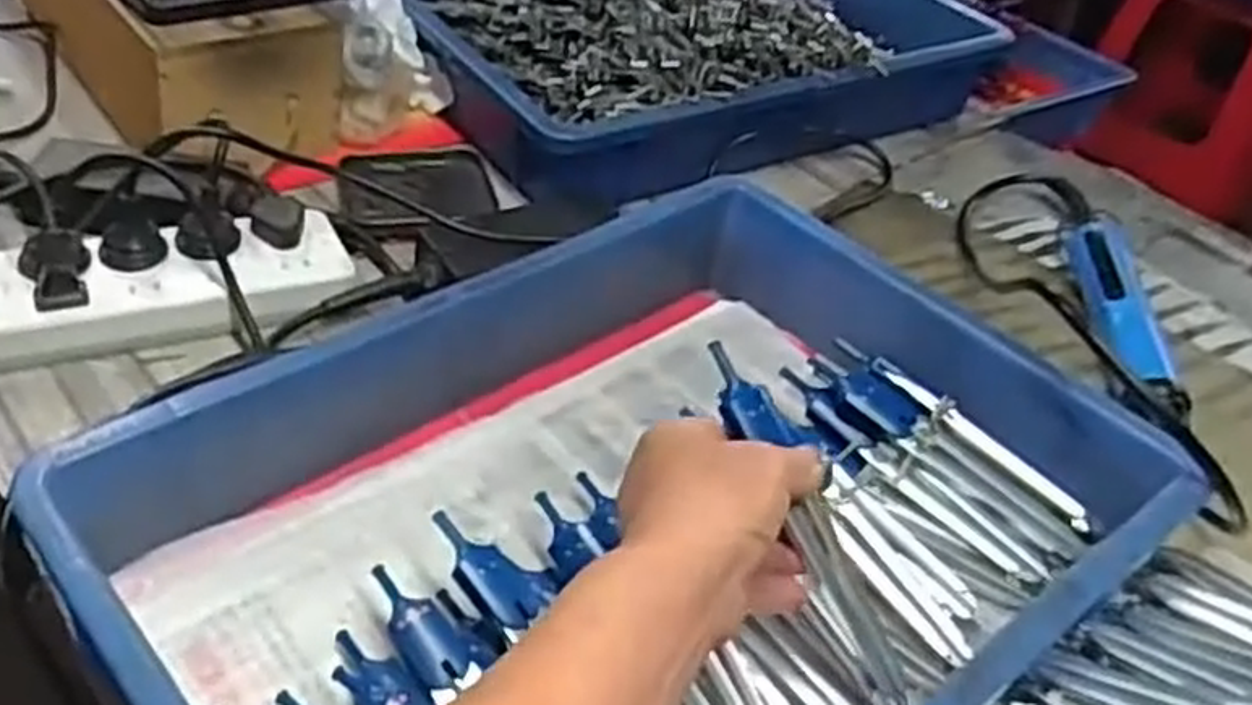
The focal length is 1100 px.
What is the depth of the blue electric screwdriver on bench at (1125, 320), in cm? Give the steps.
Endpoints: (1104, 216), (1185, 422)
Physical span ≈ 13.5 cm
Apparent span = √((1185 − 1104)² + (422 − 216)²) = 221 px
Depth = focal length × physical span / apparent span = 1100 × 13.5 / 221 = 67.2 cm
